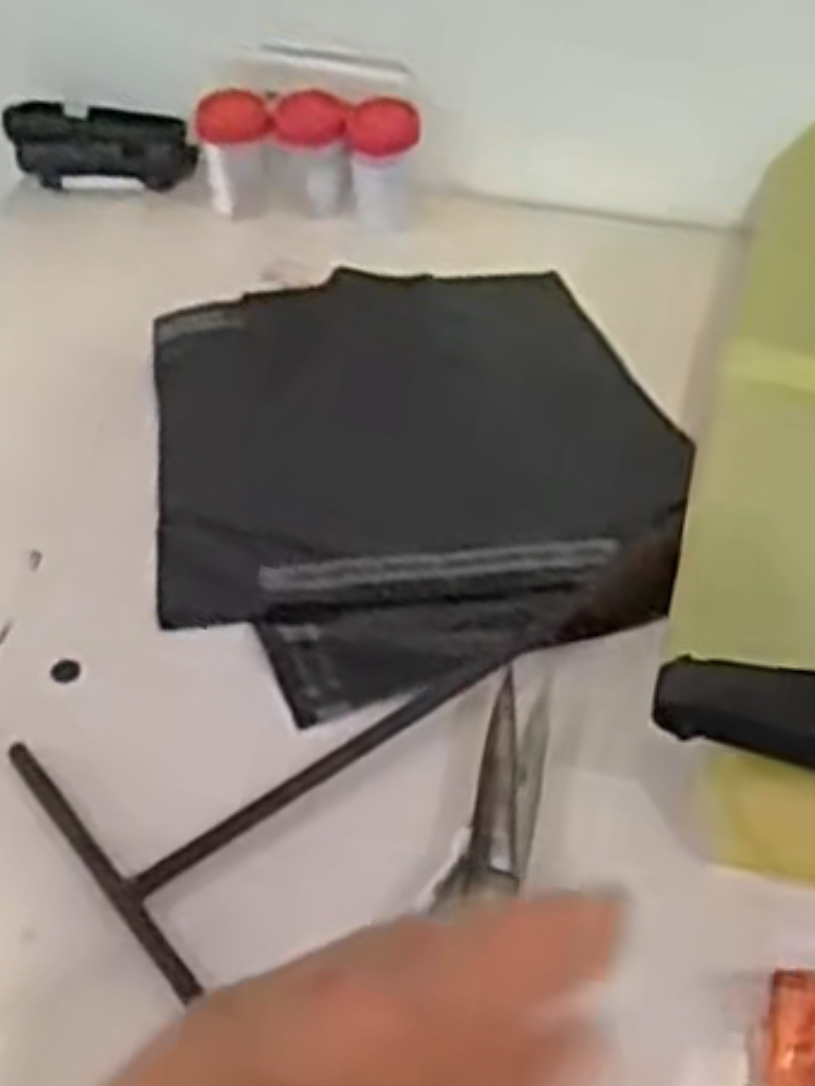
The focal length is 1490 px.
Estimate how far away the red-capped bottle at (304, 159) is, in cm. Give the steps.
Endpoints: (310, 88), (312, 215)
Real size ≈ 7.5 cm
Apparent size = √((312 - 310)² + (215 - 88)²) = 127 px
Distance = focal length · real size / apparent size = 1490 · 7.5 / 127 = 88.0 cm
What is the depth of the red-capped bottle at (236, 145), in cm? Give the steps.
Endpoints: (231, 87), (231, 217)
Real size ≈ 7.7 cm
Apparent size = 217 - 87 = 130 px
Distance = focal length · real size / apparent size = 1490 · 7.7 / 130 = 88.3 cm
